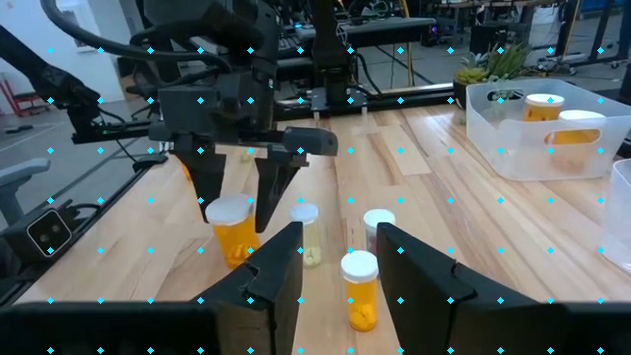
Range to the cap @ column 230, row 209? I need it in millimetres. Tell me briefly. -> Relative to the camera, the cap @ column 230, row 209 sits at a depth of 304 mm.
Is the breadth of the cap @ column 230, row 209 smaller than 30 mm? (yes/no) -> no
